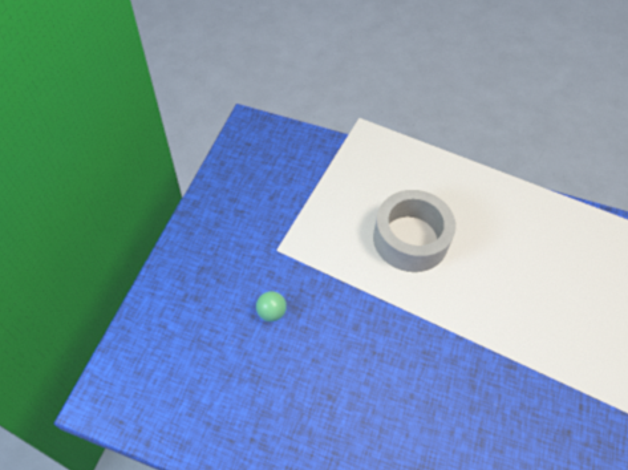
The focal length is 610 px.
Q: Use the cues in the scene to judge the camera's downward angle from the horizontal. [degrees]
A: 59°
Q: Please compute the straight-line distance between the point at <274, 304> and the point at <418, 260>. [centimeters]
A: 20.4 cm
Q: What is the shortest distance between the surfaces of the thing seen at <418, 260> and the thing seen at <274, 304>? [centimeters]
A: 15.5 cm
